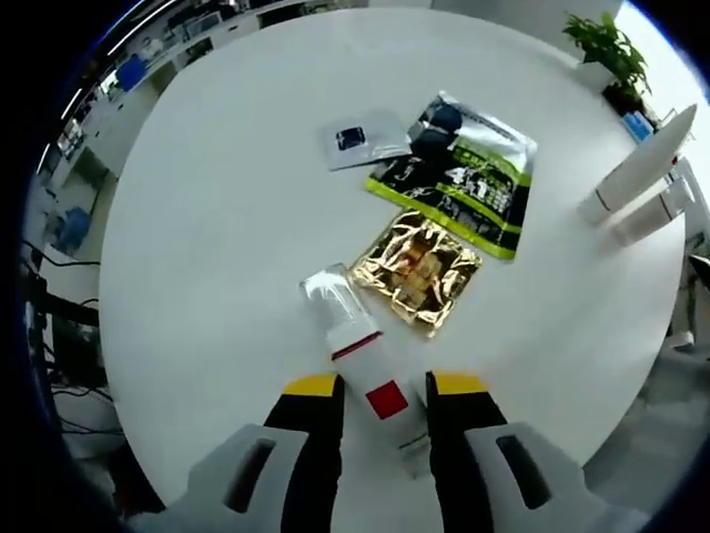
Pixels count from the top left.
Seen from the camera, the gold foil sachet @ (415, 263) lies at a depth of 6 inches.
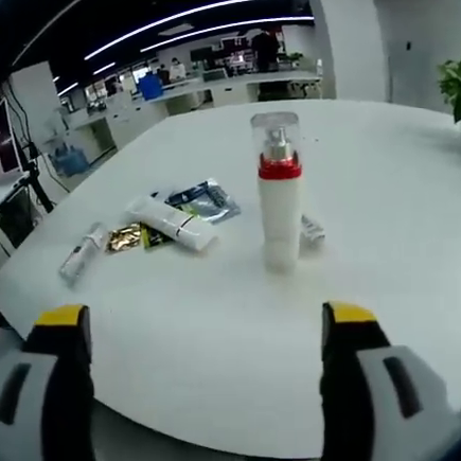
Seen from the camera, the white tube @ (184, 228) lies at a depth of 12 inches.
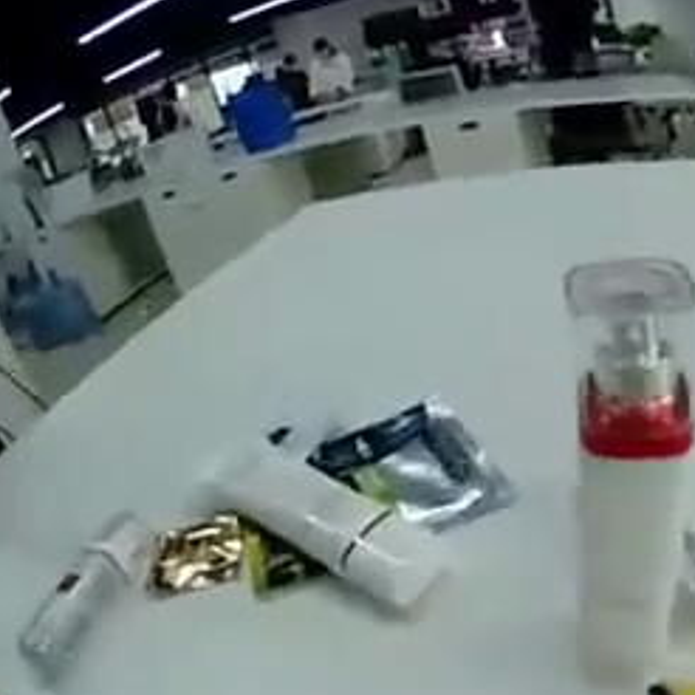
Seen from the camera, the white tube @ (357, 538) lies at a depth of 12 inches.
